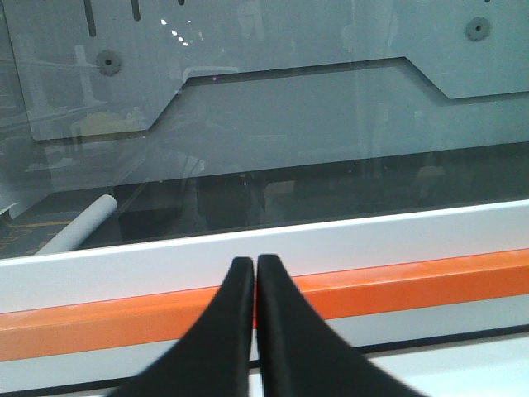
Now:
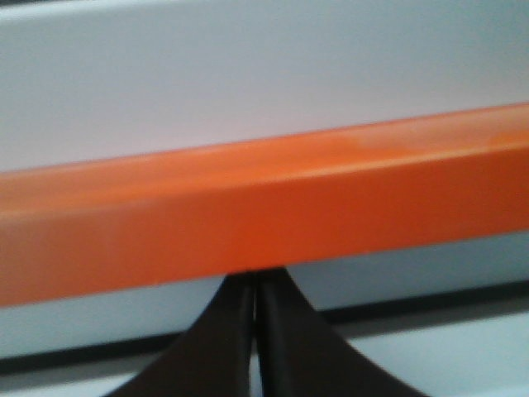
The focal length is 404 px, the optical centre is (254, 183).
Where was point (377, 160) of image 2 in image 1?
[320, 287]
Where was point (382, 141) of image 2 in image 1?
[324, 279]
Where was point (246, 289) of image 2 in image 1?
on the gripper
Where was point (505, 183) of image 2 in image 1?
[362, 296]
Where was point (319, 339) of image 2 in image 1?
on the gripper
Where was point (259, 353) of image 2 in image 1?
on the gripper
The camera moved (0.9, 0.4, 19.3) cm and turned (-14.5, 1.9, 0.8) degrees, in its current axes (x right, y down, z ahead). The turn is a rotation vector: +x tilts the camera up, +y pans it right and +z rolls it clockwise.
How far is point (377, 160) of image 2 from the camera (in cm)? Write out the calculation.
In image 1: (320, 287)
Lens distortion: small
Corrected for the turn = (320, 287) rotated by (14.5, -1.9, -0.8) degrees = (305, 182)
Parallax in x = 305 - 377 = -72 px
Pixels from centre = 305 - 254 = 51 px
Depth = (focal length × move right - pixels from centre × move ahead) / parallax = (404 × 0.9 - 51 × 19.3) / (-72) = (363.6 - 984.3) / (-72) = -620.7 / (-72) = 8.6 cm
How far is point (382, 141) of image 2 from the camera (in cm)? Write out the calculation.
In image 1: (324, 279)
Lens distortion: small
Corrected for the turn = (324, 279) rotated by (14.5, -1.9, -0.8) degrees = (309, 174)
Parallax in x = 309 - 382 = -73 px
Pixels from centre = 309 - 254 = 55 px
Depth = (focal length × move right - pixels from centre × move ahead) / parallax = (404 × 0.9 - 55 × 19.3) / (-73) = (363.6 - 1061.5) / (-73) = -697.9 / (-73) = 9.6 cm
